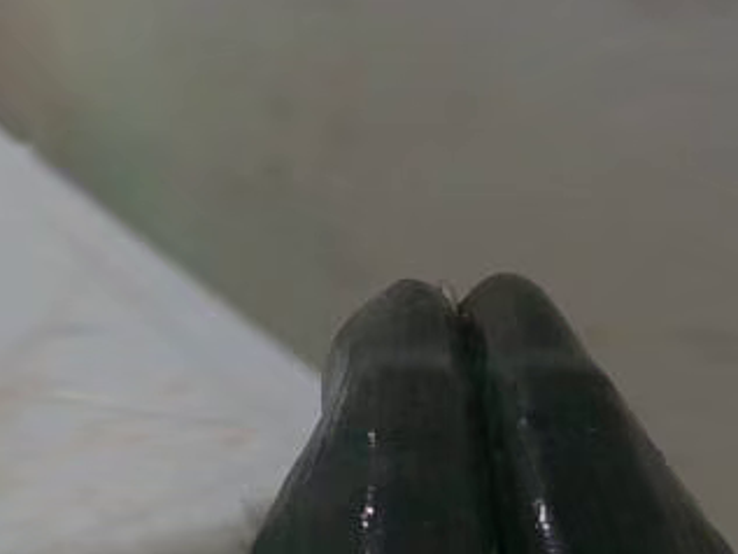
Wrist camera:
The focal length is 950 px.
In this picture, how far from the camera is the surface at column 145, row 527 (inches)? 10.3
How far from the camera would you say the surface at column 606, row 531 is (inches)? 2.4
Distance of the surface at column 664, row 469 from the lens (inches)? 2.8
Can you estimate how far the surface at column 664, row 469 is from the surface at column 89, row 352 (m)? 0.316
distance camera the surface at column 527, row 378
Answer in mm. 73
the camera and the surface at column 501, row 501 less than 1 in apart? no
